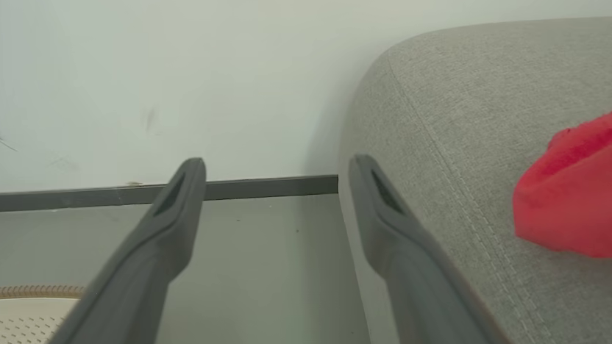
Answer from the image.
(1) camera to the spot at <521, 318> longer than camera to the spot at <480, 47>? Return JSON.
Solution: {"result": false}
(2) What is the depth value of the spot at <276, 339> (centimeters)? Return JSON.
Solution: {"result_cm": 49.7}
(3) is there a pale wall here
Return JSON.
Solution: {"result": true}
